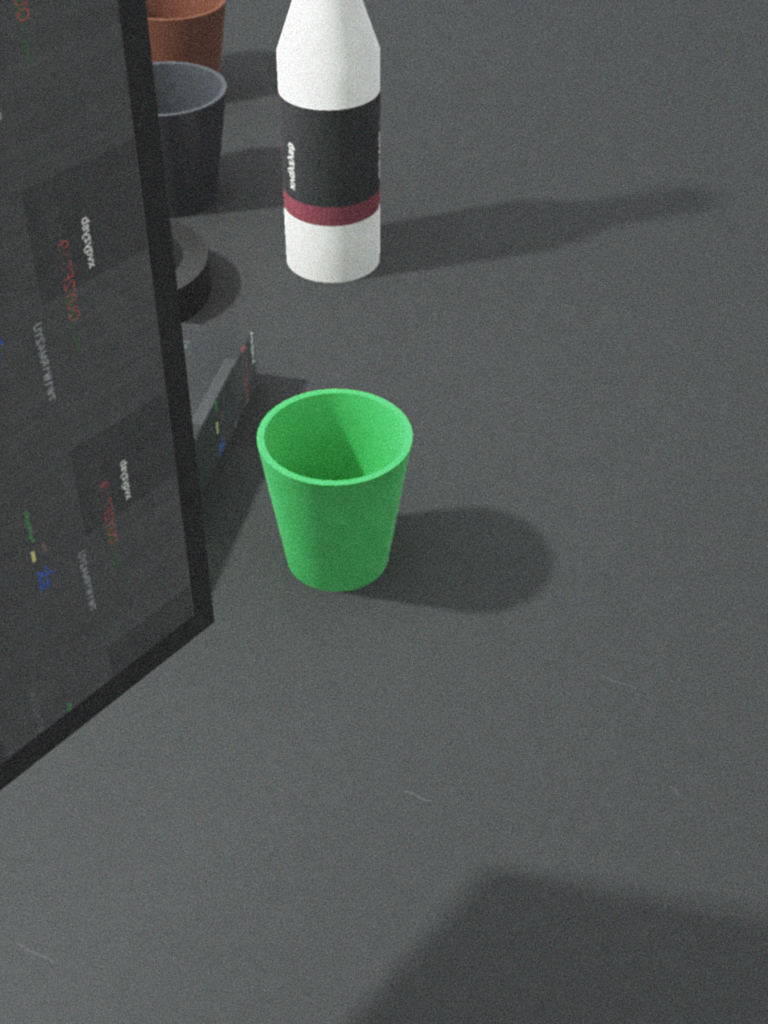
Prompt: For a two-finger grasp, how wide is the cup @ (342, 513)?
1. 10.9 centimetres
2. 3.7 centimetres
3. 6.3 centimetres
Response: 3. 6.3 centimetres

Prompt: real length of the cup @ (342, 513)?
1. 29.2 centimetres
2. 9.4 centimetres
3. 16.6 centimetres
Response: 2. 9.4 centimetres

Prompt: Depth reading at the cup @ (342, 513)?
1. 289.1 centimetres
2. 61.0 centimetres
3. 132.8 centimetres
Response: 2. 61.0 centimetres

